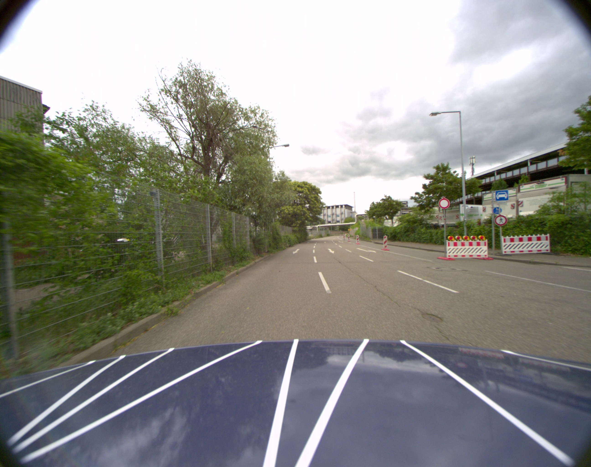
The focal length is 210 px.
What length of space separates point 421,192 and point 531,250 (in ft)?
45.0

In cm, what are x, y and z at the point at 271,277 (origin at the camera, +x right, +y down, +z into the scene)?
(-96, 163, 808)

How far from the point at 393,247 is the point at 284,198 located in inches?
472

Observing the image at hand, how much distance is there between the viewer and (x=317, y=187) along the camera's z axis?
37034 millimetres

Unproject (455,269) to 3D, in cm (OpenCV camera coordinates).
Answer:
(646, 136, 844)

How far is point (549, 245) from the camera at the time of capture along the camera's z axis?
11266mm

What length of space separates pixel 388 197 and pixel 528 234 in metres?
24.1

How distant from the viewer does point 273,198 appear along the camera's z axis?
13.2 m

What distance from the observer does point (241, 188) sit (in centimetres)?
1429

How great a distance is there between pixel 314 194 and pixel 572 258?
2994 cm

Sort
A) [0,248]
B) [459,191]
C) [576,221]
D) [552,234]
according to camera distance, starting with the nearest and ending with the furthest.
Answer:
[0,248]
[576,221]
[552,234]
[459,191]

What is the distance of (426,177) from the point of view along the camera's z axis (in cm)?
2157

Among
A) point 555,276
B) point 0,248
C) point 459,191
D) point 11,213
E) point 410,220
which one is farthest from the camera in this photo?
point 410,220

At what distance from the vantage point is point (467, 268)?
28.1 feet

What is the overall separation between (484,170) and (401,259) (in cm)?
7071

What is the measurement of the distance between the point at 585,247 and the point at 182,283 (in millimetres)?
17330

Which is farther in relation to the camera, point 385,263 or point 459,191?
point 459,191

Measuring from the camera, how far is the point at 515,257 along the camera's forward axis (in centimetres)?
1077

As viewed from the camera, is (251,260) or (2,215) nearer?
(2,215)

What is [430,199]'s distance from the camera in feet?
68.0

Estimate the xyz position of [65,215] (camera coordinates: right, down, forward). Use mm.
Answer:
(-3210, -281, 2877)

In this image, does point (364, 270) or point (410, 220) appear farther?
point (410, 220)

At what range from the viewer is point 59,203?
2699mm
